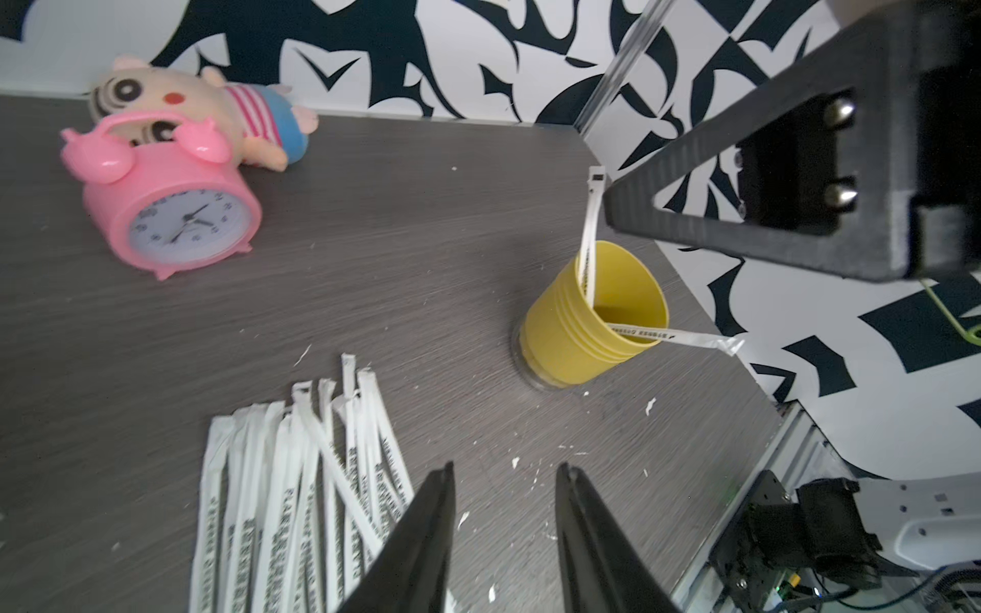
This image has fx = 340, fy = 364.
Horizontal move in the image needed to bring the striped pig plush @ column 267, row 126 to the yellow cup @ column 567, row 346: right.
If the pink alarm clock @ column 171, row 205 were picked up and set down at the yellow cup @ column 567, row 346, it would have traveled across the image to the right.
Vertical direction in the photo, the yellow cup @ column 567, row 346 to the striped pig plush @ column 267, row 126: up.
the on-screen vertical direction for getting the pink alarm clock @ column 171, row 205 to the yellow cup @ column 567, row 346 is down
